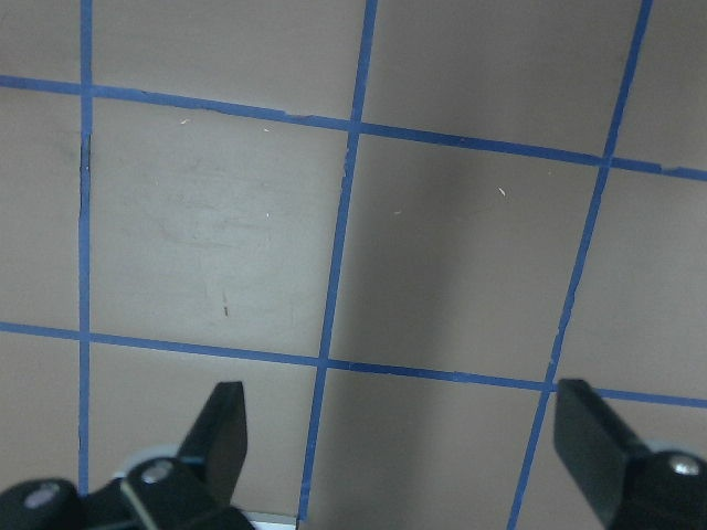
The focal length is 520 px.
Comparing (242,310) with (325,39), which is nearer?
(325,39)

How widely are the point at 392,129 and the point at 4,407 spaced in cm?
49.0

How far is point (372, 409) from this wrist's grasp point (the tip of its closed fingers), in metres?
0.409

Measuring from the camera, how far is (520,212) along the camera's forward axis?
50.0 cm

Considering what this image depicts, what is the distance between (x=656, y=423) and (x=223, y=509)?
61.4cm

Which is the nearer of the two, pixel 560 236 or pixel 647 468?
pixel 647 468

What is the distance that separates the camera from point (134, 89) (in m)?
0.459

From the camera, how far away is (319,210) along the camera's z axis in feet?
1.619

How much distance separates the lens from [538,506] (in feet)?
1.941

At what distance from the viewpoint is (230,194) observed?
48.7 centimetres

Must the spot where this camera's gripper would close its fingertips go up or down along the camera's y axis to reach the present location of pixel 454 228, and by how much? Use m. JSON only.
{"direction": "up", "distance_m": 0.073}

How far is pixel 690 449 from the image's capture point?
0.578 metres

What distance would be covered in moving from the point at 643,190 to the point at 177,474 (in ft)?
1.692

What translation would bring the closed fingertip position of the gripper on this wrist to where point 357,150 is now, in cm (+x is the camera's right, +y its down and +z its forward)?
(-1.6, -14.3, 32.1)

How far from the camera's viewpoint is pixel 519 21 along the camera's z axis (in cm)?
45.4

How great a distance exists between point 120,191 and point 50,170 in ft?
0.215

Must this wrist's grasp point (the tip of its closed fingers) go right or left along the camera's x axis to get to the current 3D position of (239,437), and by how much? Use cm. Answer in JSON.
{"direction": "left", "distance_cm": 4.4}

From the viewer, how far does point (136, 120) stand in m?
0.466

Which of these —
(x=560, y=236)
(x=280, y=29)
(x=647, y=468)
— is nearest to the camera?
(x=647, y=468)

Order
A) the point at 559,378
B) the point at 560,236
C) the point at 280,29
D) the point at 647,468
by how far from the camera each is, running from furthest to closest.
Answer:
the point at 559,378
the point at 560,236
the point at 280,29
the point at 647,468

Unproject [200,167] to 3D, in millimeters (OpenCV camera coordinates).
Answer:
(-150, -89, 479)

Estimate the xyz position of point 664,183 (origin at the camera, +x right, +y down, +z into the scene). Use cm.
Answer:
(29.1, -7.7, 49.7)

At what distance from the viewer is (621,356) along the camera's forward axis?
0.545m

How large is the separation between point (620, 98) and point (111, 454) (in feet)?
2.055

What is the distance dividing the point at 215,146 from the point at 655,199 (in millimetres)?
423

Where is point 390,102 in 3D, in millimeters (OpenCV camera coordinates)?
(25, -147, 469)

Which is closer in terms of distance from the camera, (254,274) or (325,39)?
(325,39)
